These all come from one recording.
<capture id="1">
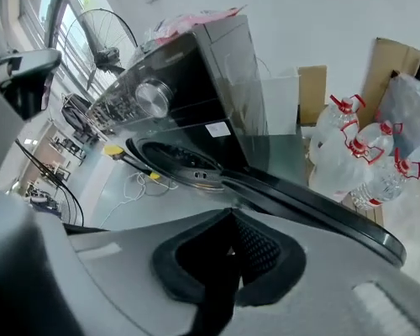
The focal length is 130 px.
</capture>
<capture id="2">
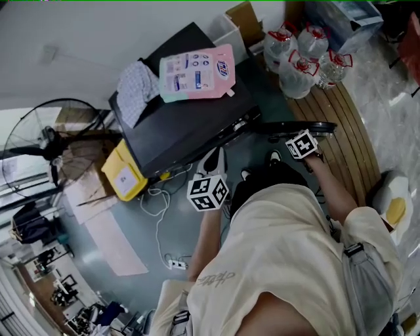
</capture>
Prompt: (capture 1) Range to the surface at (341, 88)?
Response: about 48.7 centimetres

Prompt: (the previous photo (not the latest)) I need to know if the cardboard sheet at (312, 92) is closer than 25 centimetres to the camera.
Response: no

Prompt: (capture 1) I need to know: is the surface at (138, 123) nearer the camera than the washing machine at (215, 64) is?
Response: no

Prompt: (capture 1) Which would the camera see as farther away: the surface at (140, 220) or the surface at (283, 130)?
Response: the surface at (140, 220)

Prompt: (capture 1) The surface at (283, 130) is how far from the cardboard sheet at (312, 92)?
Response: about 35.8 centimetres

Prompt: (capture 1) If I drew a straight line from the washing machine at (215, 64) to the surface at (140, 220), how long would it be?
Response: about 134.6 centimetres

